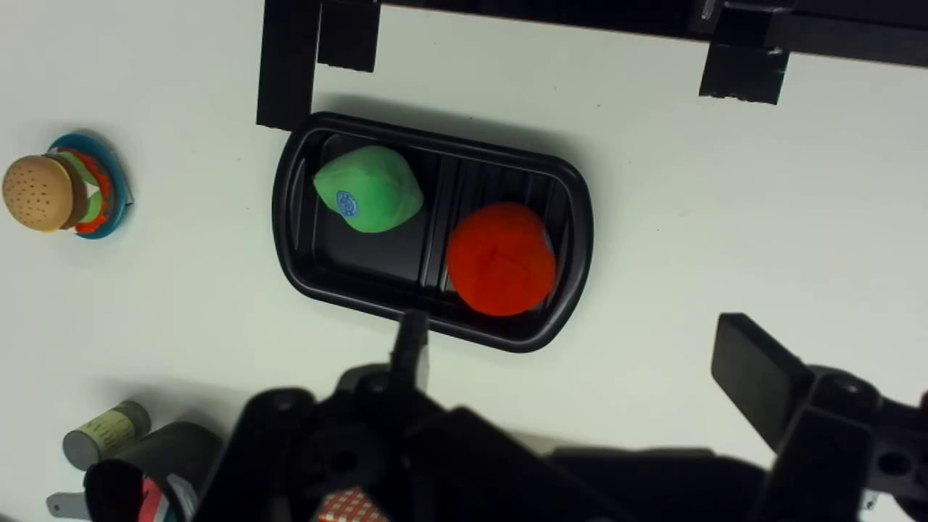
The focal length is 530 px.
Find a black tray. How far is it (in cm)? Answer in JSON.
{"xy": [368, 272], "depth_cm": 45.7}
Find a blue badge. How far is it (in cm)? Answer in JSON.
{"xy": [346, 200], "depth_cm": 38.1}
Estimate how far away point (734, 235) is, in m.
0.381
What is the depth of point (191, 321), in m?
0.516
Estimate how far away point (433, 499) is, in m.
0.099
